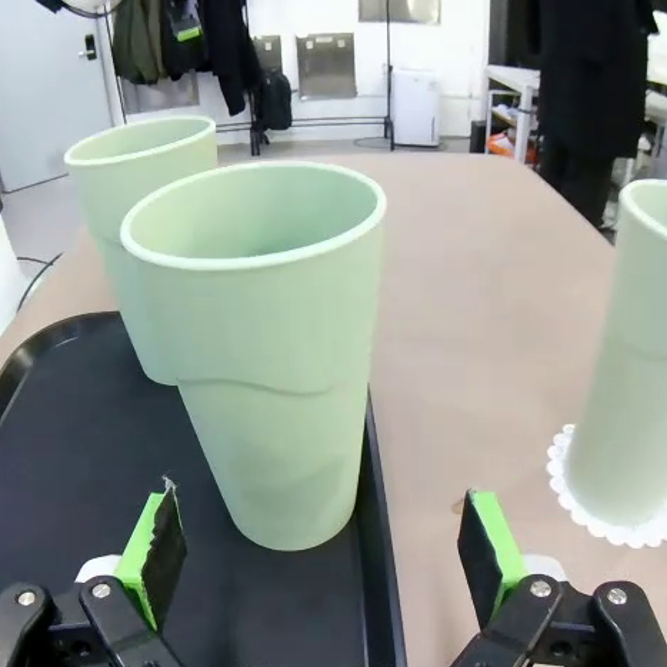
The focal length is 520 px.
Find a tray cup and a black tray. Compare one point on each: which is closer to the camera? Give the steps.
Tray cup: pixel (293, 407), depth ≈ 16.7 cm
Black tray: pixel (57, 464), depth ≈ 28.4 cm
Depths: 16.7 < 28.4
Answer: tray cup
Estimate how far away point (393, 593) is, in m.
0.200
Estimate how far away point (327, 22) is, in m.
3.182
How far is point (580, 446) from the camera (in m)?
0.238
